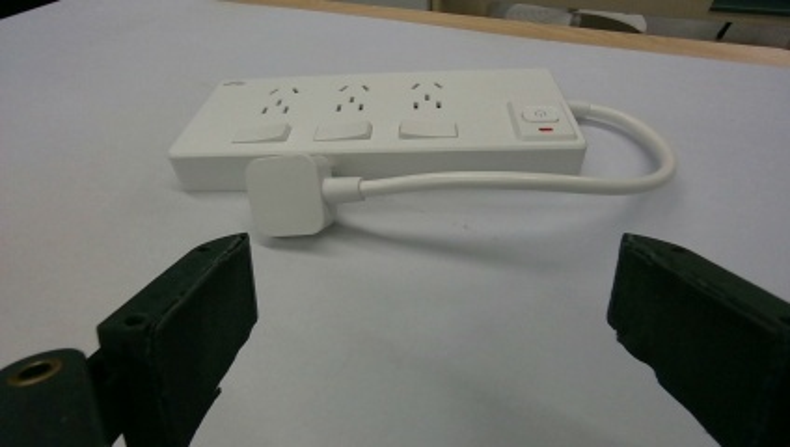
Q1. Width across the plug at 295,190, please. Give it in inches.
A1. 1.4 inches

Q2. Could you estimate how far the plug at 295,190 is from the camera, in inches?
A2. Its depth is about 7.0 inches.

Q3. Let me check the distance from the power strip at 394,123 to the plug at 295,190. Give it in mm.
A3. 70 millimetres

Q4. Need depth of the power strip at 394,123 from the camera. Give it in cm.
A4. About 21.6 centimetres.

